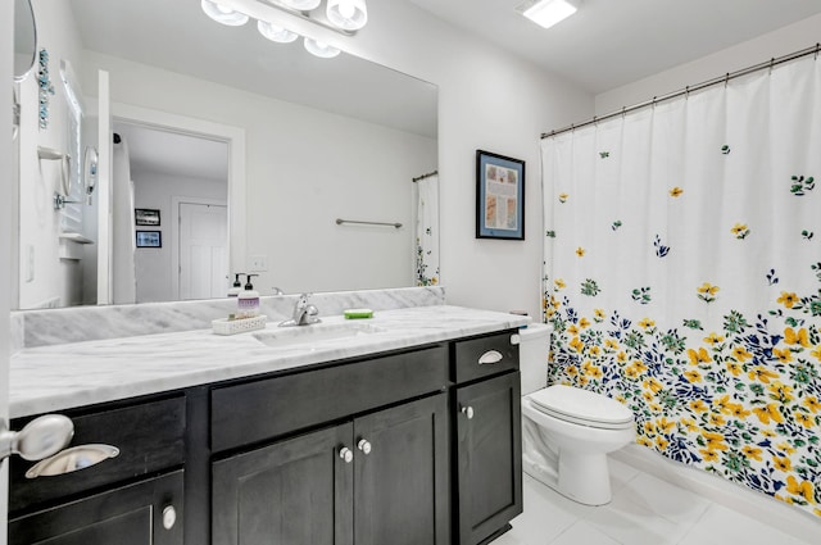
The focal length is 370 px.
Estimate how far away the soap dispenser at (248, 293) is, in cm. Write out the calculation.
Endpoints: (250, 273), (247, 317)
Real size ≈ 16.0 cm
Apparent size = √((250 − 247)² + (317 − 273)²) = 44 px
Distance = focal length × real size / apparent size = 370 × 16.0 / 44 = 134.5 cm
